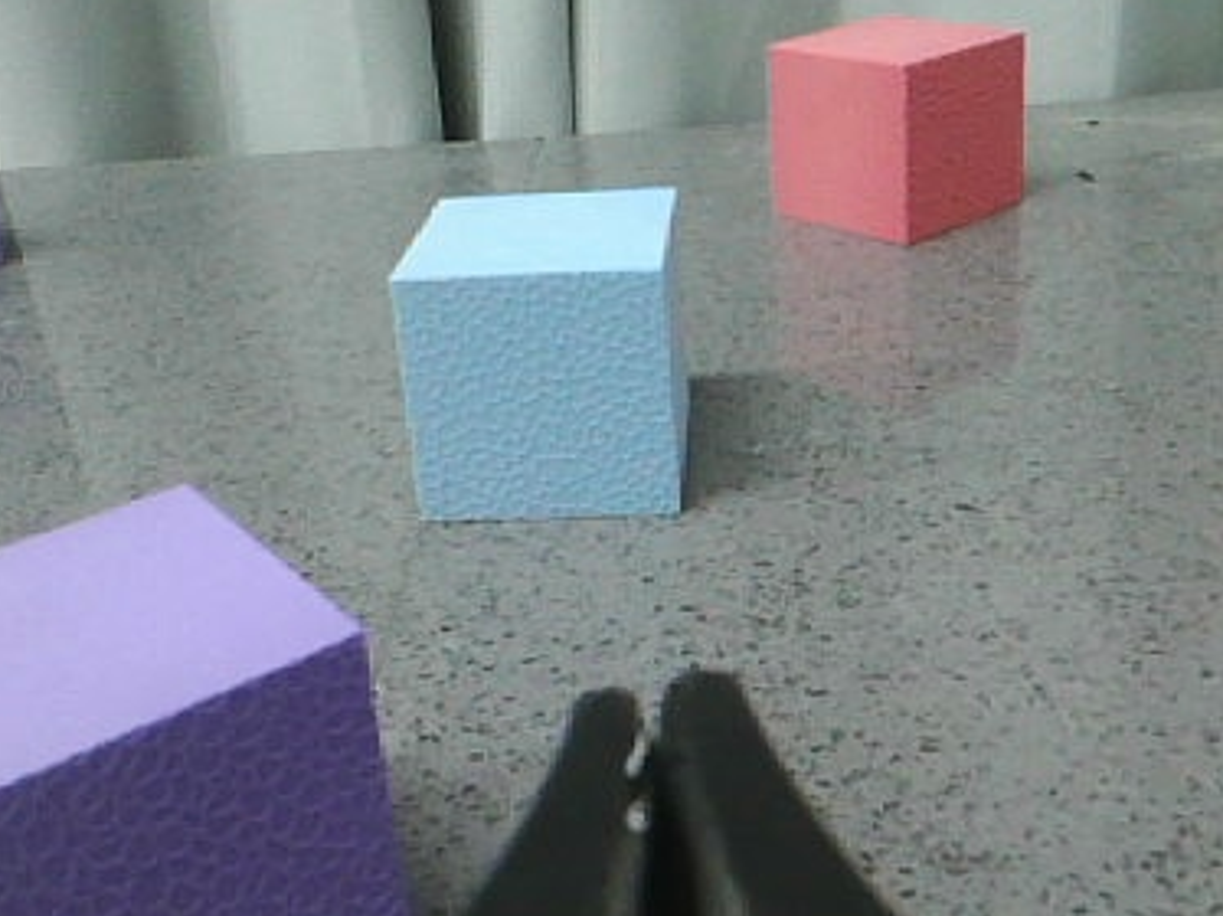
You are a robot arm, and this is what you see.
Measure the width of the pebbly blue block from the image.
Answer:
0.062m
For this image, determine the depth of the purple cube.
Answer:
0.197m
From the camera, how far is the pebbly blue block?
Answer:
0.352m
